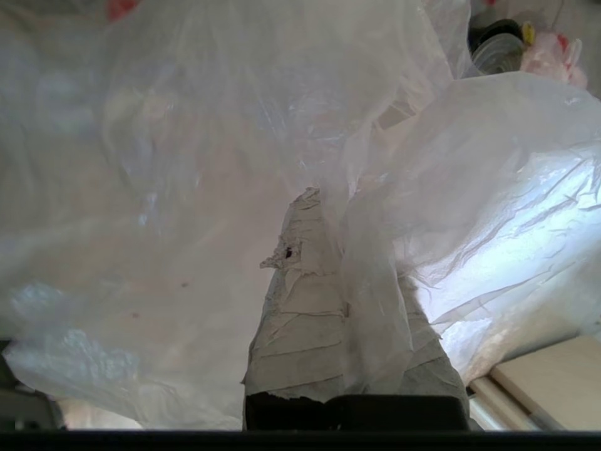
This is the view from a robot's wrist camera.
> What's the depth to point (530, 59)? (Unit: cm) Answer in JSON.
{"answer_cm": 80.9}
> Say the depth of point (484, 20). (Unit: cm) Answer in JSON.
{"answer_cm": 77.5}
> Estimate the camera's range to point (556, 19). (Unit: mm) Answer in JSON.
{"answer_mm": 863}
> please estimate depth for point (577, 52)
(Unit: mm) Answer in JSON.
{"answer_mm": 895}
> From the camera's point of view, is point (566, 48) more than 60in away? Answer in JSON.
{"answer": false}
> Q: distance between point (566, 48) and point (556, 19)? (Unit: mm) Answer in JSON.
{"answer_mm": 64}
